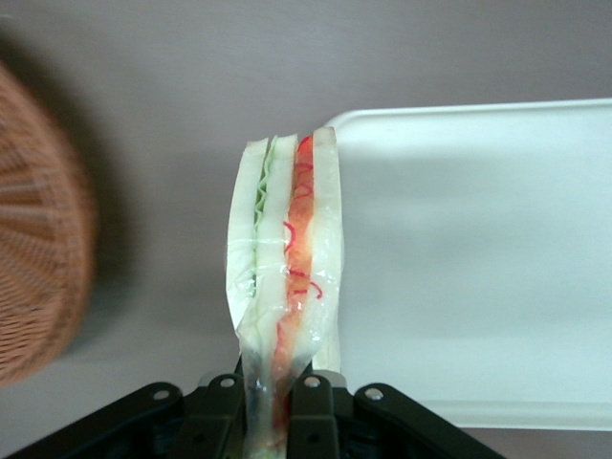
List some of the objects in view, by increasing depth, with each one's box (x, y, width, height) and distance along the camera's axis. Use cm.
- white tray: [329, 99, 283, 330]; 28.5 cm
- brown wicker basket: [0, 66, 95, 319]; 28.6 cm

